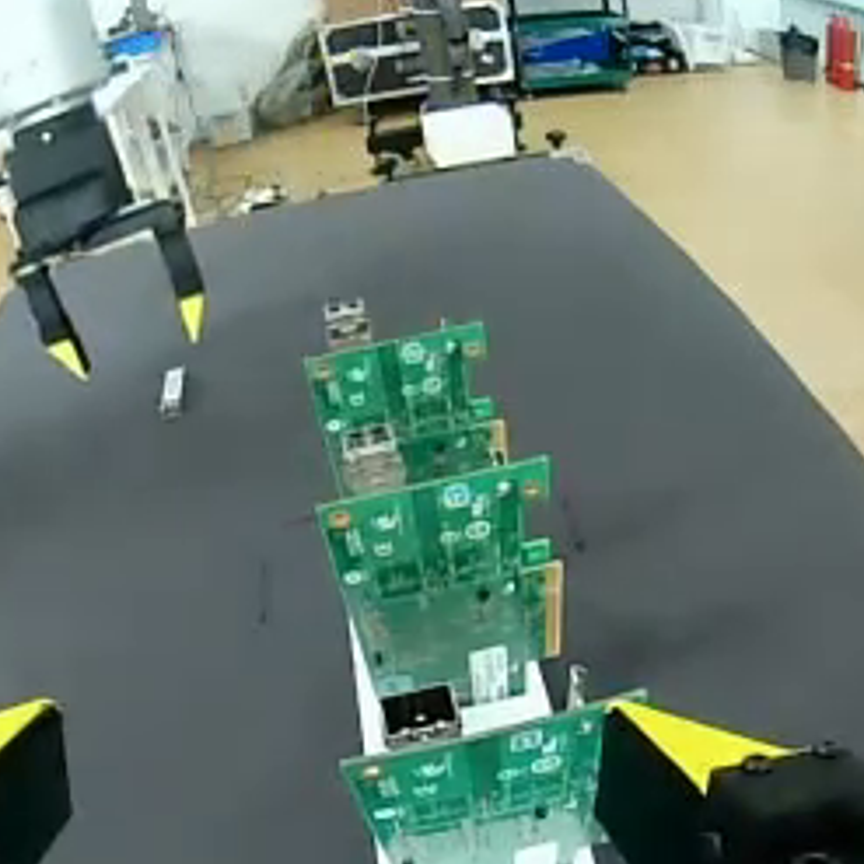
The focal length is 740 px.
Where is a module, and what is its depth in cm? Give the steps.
Pixel: (400, 418)
Endpoints: (322, 428), (472, 395)
Size in the image = √((472 - 322)² + (428 - 395)²) = 154 px
True size ≈ 5.7 cm
Distance = focal length · true size / size in the image = 740 · 5.7 / 154 = 27.4 cm
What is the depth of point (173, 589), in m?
0.390
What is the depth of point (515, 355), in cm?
49.3
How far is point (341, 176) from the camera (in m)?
2.869
